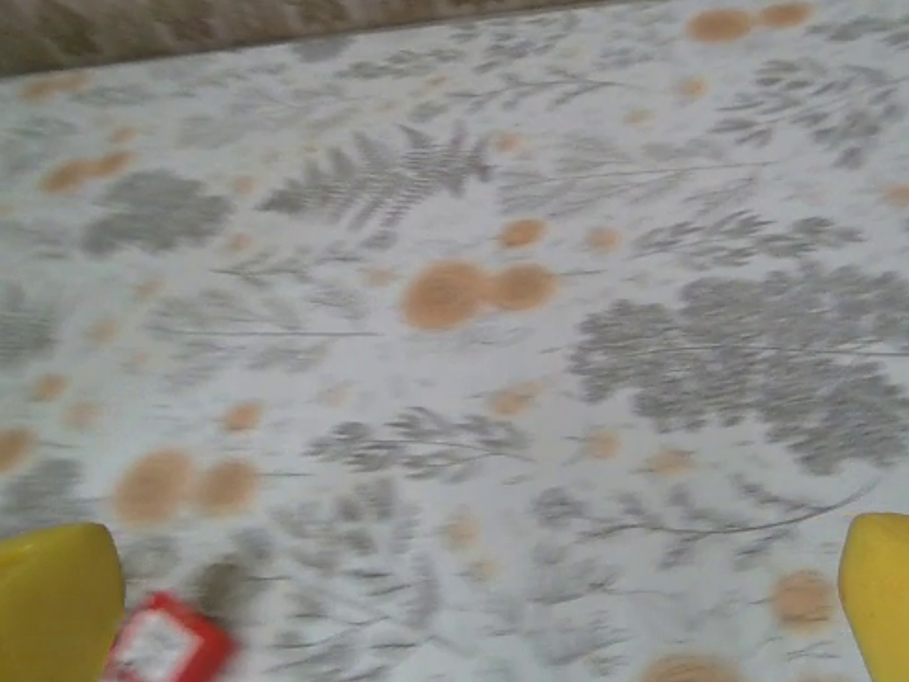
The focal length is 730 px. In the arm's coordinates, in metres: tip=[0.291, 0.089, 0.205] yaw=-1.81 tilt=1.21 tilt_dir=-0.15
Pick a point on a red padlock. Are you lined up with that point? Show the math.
Red padlock: pixel (171, 651)
Where the gripper would land if it went straight down: below the image
Gap right in the image ≈ -0.164 m
Gap up in the image ≈ 0.051 m
Image right, in the arm's axes = (cos(yaw), sin(yaw)) = (cos(-1.81), sin(-1.81)) = (-0.237, -0.972)
Image up, in the arm's axes = (-sin(yaw), cos(yaw)) = (0.972, -0.237)
Move = gap right × image right + gap up × image up = -0.164 × (-0.237, -0.972) + 0.051 × (0.972, -0.237) = (0.088, 0.147) m
Goal = tip + move = (0.291, 0.089) + (0.088, 0.147) = (0.379, 0.236) m
Distance to move = √(0.088² + 0.147²) = 0.171 m
Lined up (within 0.02 m)? 0.171 ≥ 0.02, so no
